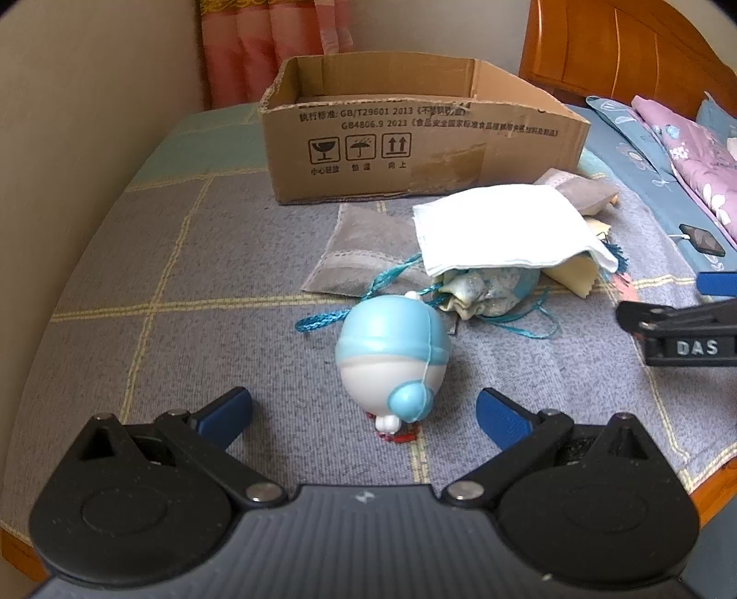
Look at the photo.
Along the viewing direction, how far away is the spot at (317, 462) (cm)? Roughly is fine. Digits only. 13
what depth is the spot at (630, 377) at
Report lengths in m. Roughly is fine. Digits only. 0.16
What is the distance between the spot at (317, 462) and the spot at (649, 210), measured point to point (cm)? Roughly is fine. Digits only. 40
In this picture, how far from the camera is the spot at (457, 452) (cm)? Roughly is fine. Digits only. 14
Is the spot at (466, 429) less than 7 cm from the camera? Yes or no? No.
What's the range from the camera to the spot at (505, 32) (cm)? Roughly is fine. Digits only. 82
